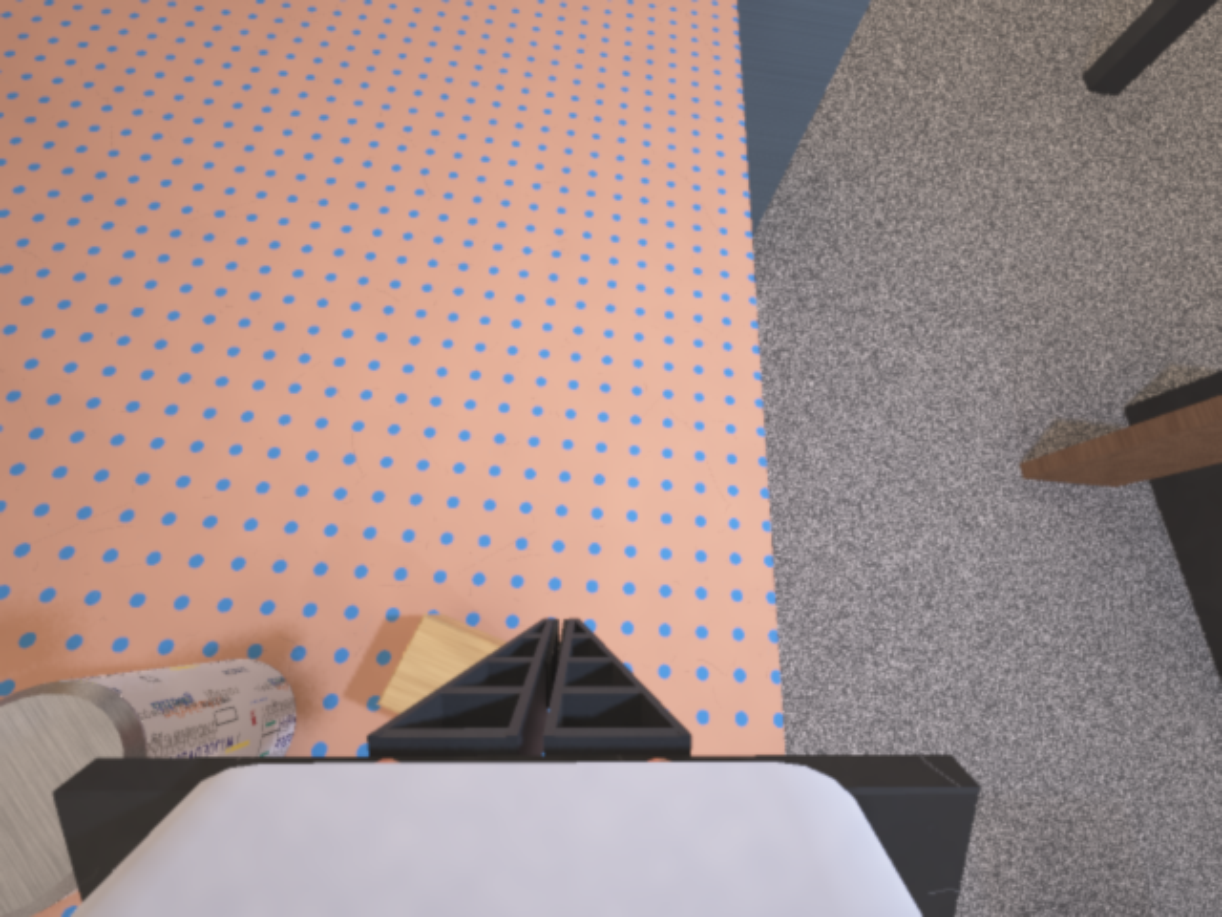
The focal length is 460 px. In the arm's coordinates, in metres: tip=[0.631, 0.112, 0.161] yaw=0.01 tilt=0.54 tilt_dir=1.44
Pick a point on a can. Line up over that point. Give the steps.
Can: at (119, 725)
Where the gripper would land: (561, 626)
Offset right in the image ≈ -0.161 m
Offset up in the image ≈ -0.032 m
Image right, in the arm's axes = (cos(yaw), sin(yaw)) = (cos(0.01), sin(0.01)) = (1.000, 0.010)
Image up, in the arm's axes = (-sin(yaw), cos(yaw)) = (-0.010, 1.000)
Move = offset right × image right + offset up × image up = -0.161 × (1.000, 0.010) + (-0.032) × (-0.010, 1.000) = (-0.161, -0.034) m
Goal = tip + move = (0.631, 0.112) + (-0.161, -0.034) = (0.470, 0.078) m
Length of the move = √((-0.161)² + (-0.034)²) = 0.165 m
Lined up already (within 0.02 m)? 0.165 ≥ 0.02, so no
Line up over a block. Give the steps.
Block: at (436, 660)
Where the gripper would land: (561, 626)
Offset right in the image ≈ -0.066 m
Offset up in the image ≈ -0.015 m
Image right, in the arm's axes = (cos(yaw), sin(yaw)) = (cos(0.01), sin(0.01)) = (1.000, 0.010)
Image up, in the arm's axes = (-sin(yaw), cos(yaw)) = (-0.010, 1.000)
Move = offset right × image right + offset up × image up = -0.066 × (1.000, 0.010) + (-0.015) × (-0.010, 1.000) = (-0.066, -0.016) m
Goal = tip + move = (0.631, 0.112) + (-0.066, -0.016) = (0.565, 0.096) m
Length of the move = √((-0.066)² + (-0.016)²) = 0.068 m
Lined up already (within 0.02 m)? 0.068 ≥ 0.02, so no
